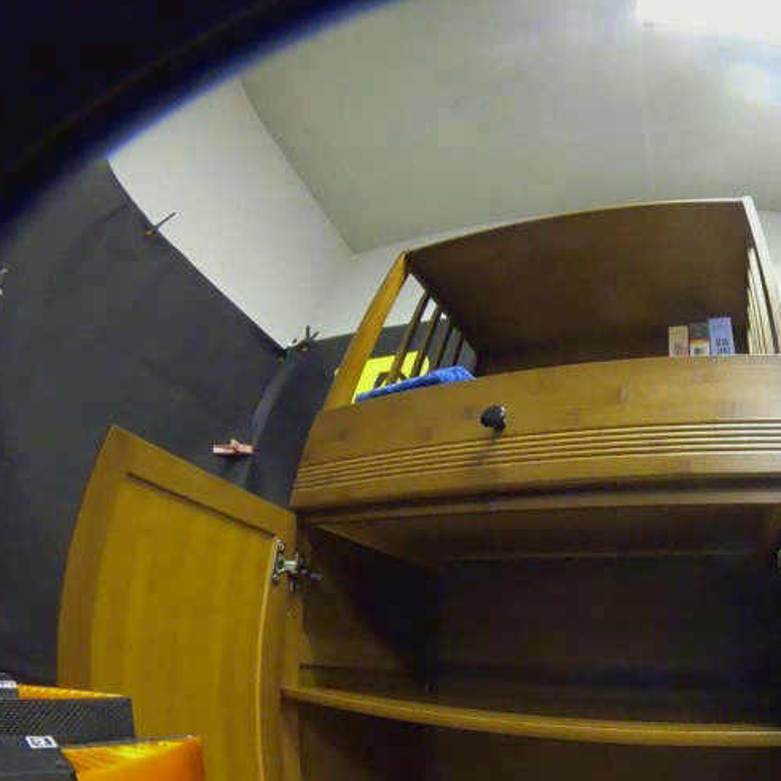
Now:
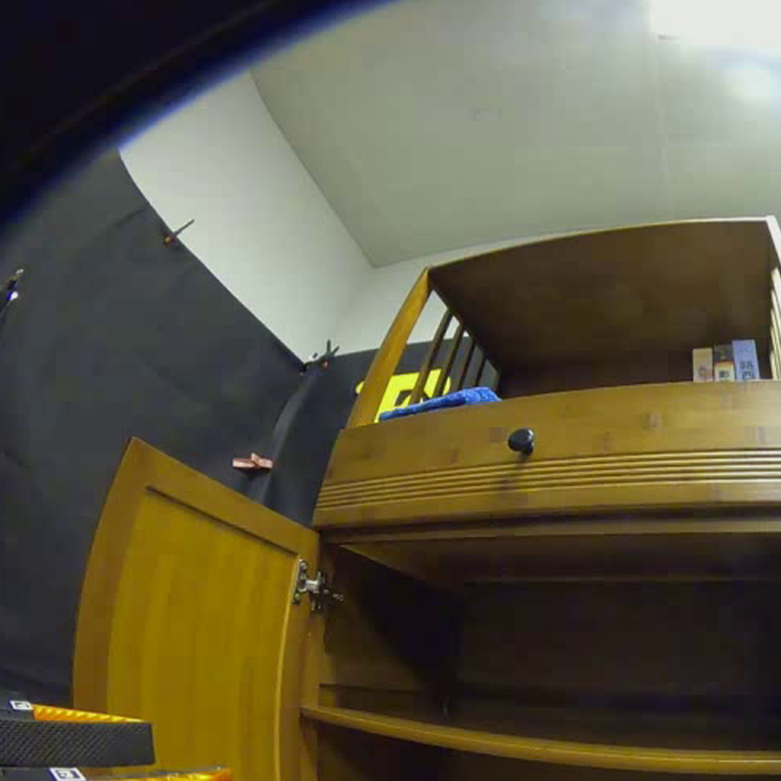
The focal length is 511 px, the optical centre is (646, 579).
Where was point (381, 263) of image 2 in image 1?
[360, 249]
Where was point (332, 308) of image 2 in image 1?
[311, 294]
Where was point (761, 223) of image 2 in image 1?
[737, 204]
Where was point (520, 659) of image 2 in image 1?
[498, 636]
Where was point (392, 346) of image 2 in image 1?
[369, 330]
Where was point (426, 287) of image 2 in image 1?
[403, 271]
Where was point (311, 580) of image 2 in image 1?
[289, 561]
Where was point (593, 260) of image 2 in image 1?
[569, 240]
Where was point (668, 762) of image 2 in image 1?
[640, 734]
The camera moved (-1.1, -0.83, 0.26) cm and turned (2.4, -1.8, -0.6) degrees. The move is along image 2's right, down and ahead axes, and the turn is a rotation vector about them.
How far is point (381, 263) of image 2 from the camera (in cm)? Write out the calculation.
In image 1: (360, 249)
Lens distortion: too large to triangulate
Depth by eye ≈ 195.0 cm
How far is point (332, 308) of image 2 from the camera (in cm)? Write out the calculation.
In image 1: (311, 294)
Lens distortion: too large to triangulate
Depth by eye ≈ 173.4 cm
